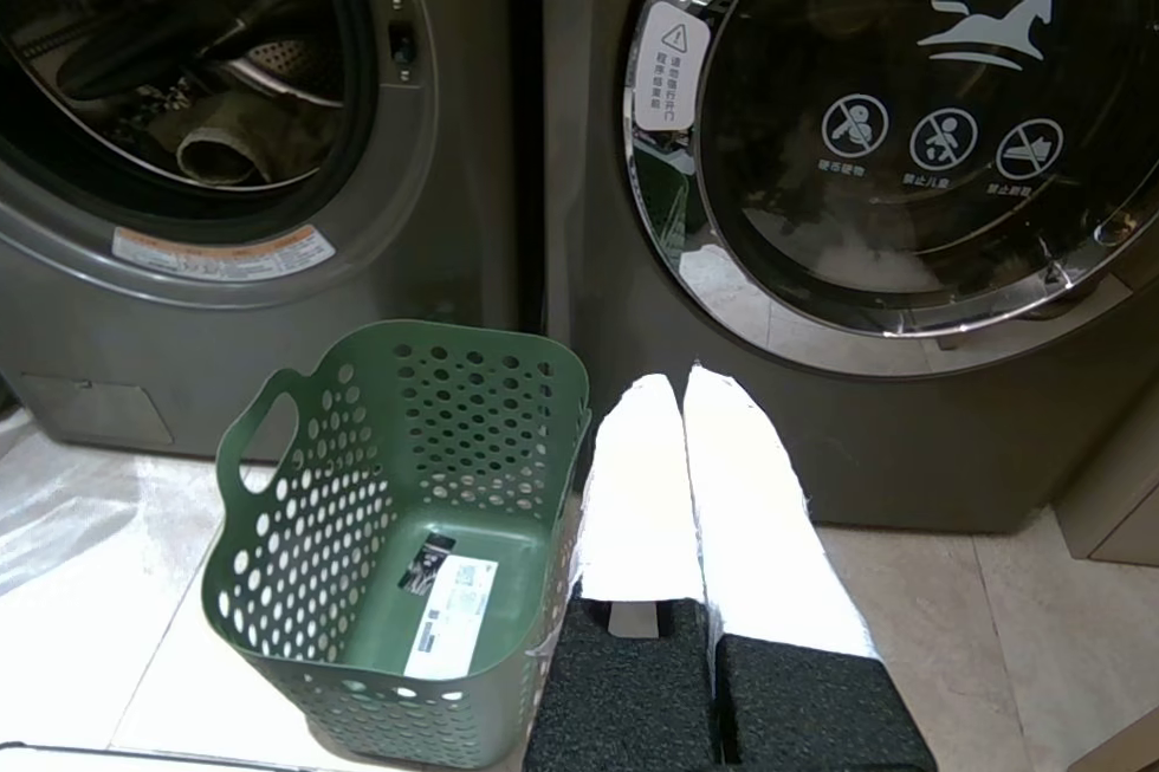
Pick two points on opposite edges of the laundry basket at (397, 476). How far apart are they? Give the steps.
Physical size: about 44.3 cm
Opposite edges: (361, 755), (418, 322)
Size in pixels = sqrt((418 - 361)^2 + (755 - 322)^2) = 437 px
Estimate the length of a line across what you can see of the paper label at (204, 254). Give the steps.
Physical size: about 24.4 cm
Opposite edges: (115, 256), (335, 253)
Size in pixels = sqrt((335 - 115)^2 + (256 - 253)^2) = 220 px
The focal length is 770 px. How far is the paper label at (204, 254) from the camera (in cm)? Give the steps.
Depth = focal length * physical size / size in pixels = 770 * 24.4 / 220 = 85.4 cm
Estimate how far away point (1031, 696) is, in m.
0.910
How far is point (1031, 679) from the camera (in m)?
0.923
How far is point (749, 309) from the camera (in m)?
0.768
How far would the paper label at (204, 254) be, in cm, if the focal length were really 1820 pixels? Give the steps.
Depth = focal length * physical size / size in pixels = 1820 * 24.4 / 220 = 201.9 cm
